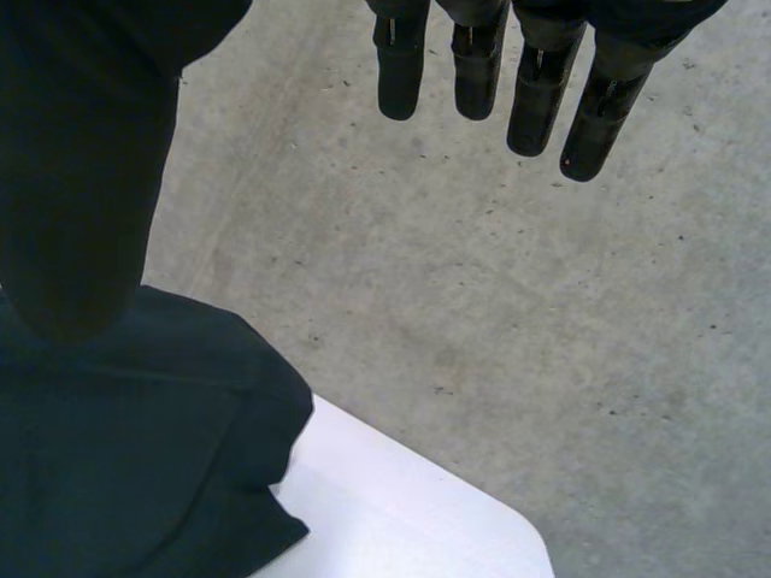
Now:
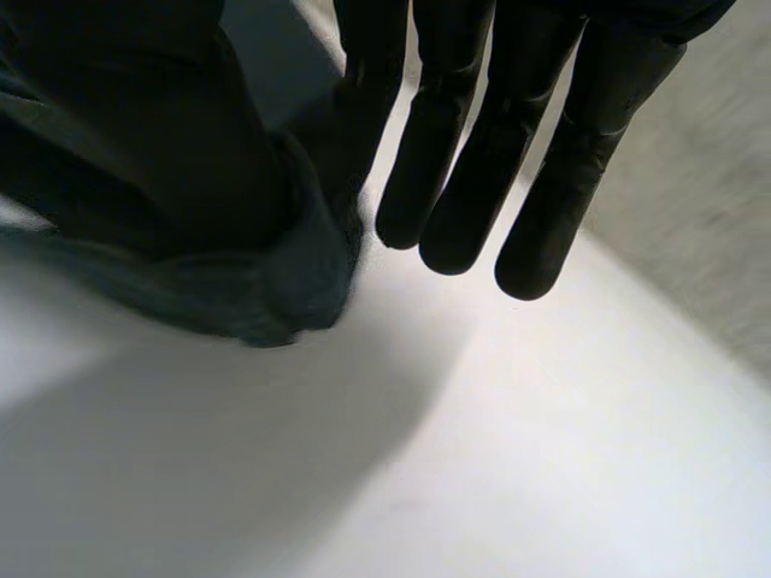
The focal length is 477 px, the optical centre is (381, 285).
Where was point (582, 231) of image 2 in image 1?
[348, 415]
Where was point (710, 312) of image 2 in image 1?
[456, 460]
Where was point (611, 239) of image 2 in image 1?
[372, 417]
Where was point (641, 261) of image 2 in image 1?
[398, 431]
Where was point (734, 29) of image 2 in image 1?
[410, 263]
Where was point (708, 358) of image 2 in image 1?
[459, 503]
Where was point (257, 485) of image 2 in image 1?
out of view
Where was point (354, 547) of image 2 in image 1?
out of view
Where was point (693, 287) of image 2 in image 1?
[439, 443]
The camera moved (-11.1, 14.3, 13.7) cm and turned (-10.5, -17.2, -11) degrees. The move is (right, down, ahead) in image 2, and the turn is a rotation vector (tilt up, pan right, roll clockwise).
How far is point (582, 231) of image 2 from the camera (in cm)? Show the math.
Match in image 1: (348, 415)
Lens distortion: small
Corrected for the turn = (348, 415) rotated by (10.5, 17.2, 11) degrees = (476, 331)
Disparity in x = 476 - 582 = -106 px
Pixels from centre = 476 - 381 = 95 px
Depth = (focal length * move right - pixels from centre * move ahead) / disparity = (477 * (-11.1) - 95 * 13.7) / (-106) = (-5294.7 - 1301.5) / (-106) = -6596.2 / (-106) = 62.2 cm
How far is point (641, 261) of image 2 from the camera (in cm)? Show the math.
Match in image 1: (398, 431)
Lens distortion: small
Corrected for the turn = (398, 431) rotated by (10.5, 17.2, 11) degrees = (522, 359)
Disparity in x = 522 - 641 = -119 px
Pixels from centre = 522 - 381 = 141 px
Depth = (focal length * move right - pixels from centre * move ahead) / disparity = (477 * (-11.1) - 141 * 13.7) / (-119) = (-5294.7 - 1931.7) / (-119) = -7226.4 / (-119) = 60.7 cm
